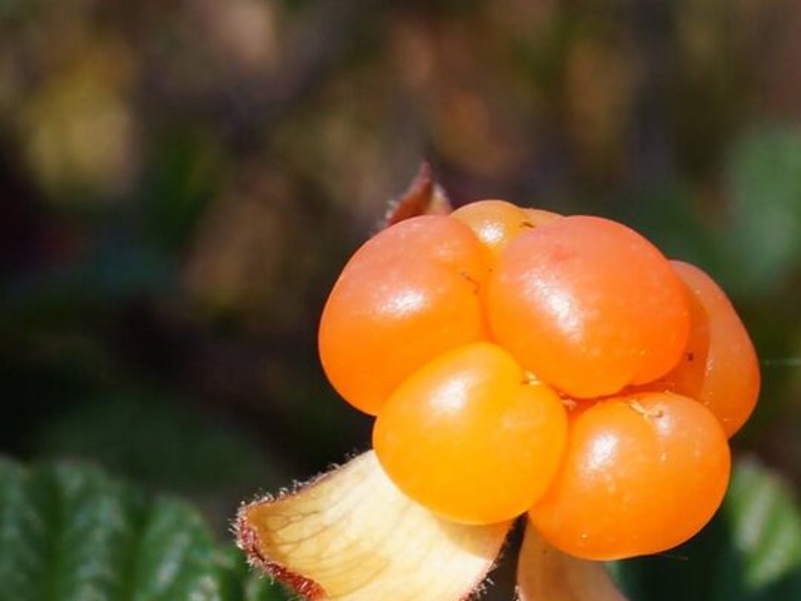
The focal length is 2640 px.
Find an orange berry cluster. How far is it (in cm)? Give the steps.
Position in the image: (542, 376)
Opposite edges: (333, 294), (727, 447)
Size in pixels = sqrt((727 - 333)**2 + (447 - 294)**2) = 423 px
True size ~ 1.6 cm
Depth = focal length * true size / size in pixels = 2640 * 1.6 / 423 = 10.0 cm
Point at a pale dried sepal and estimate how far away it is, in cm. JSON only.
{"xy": [368, 552], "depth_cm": 10.4}
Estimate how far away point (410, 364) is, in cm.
10.2
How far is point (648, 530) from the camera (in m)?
0.100
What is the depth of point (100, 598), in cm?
12.2
